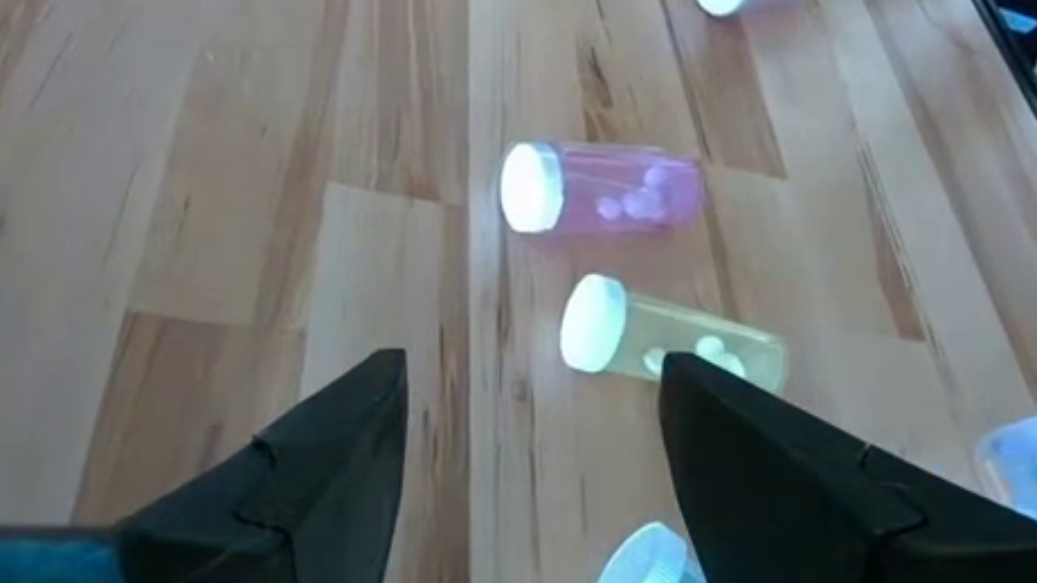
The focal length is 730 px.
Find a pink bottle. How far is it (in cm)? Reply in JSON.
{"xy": [579, 187], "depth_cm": 21.2}
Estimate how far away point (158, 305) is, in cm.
17.6
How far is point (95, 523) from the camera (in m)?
0.148
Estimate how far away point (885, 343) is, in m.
0.254
